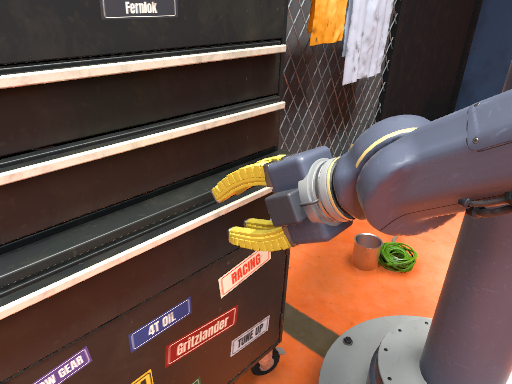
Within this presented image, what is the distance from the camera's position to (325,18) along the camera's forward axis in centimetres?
119.9

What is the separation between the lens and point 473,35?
97.03 inches

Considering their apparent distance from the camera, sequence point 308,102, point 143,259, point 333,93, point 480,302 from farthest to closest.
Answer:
point 333,93 > point 308,102 > point 480,302 > point 143,259

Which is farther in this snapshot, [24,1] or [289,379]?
[289,379]

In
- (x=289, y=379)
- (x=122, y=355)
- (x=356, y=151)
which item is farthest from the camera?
(x=289, y=379)

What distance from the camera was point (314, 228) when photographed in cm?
41.4

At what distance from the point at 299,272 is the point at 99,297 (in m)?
0.90

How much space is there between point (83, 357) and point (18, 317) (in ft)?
0.40

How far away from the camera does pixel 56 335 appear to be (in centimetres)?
48.0

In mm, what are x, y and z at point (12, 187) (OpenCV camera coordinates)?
(-246, -5, 420)

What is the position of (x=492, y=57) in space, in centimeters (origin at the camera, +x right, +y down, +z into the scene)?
(139.0, -79.0, 244.2)

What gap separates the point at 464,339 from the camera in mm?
715

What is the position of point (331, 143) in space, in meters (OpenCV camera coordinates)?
(0.309, -0.199, 1.701)

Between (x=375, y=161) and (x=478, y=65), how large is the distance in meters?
2.61

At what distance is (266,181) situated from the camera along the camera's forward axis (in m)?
0.44

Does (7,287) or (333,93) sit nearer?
(7,287)

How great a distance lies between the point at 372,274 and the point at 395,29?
104.7cm

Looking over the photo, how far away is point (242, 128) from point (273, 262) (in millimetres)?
283

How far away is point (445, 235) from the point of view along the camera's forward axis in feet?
5.16

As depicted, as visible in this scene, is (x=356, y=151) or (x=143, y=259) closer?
(x=356, y=151)

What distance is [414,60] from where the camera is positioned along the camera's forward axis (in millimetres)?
2034

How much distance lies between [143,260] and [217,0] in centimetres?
35.1

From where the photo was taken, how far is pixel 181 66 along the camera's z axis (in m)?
0.53
